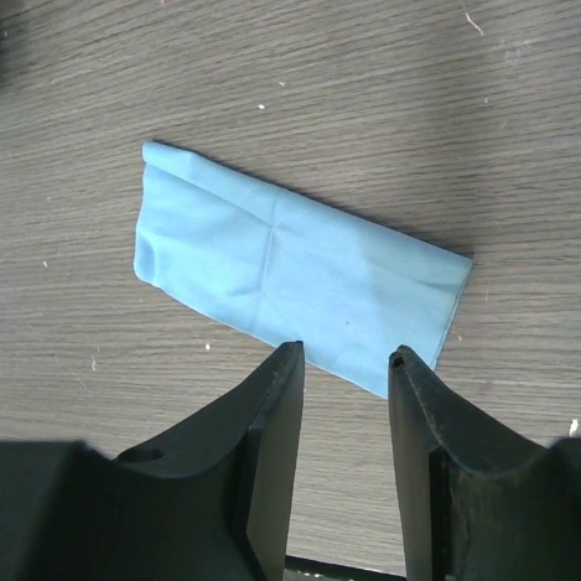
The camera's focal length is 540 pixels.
How far in front of the end effector tip, along its axis, is the light blue cloth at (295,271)?
A. 0.018 m
B. 0.010 m
C. 0.033 m
D. 0.059 m
-> D. 0.059 m
How far to the left or right of where the gripper is pointing is the light blue cloth? Report lengths in meters.
-> 0.019 m left
